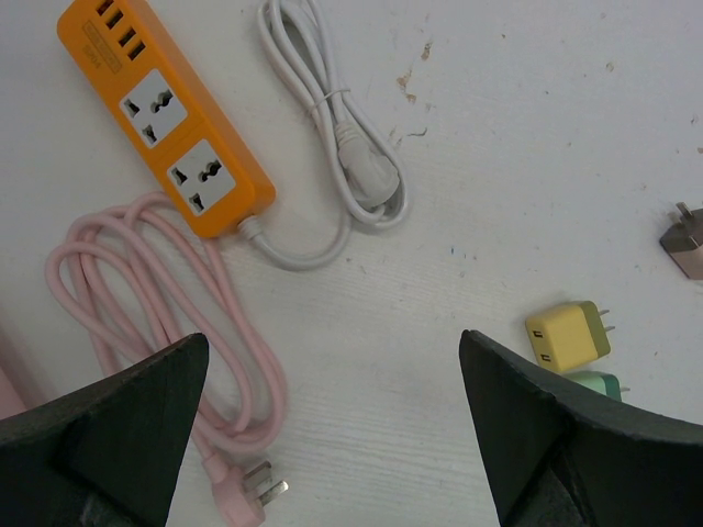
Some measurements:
[request] Relative to the gripper, how far over to the left or right is the orange power strip (millimetres)? Count right as positive.
[reply] -103
[request] Is the yellow plug located at (567, 334) leftward or rightward of the gripper?
[reply] right
[request] With 99 millimeters more along my pointing direction, would I still be short of the orange power strip? Answer yes or no.
[reply] yes
[request] Depth of the yellow plug located at (567, 334) from the viewer (millimetres)?
[reply] 296
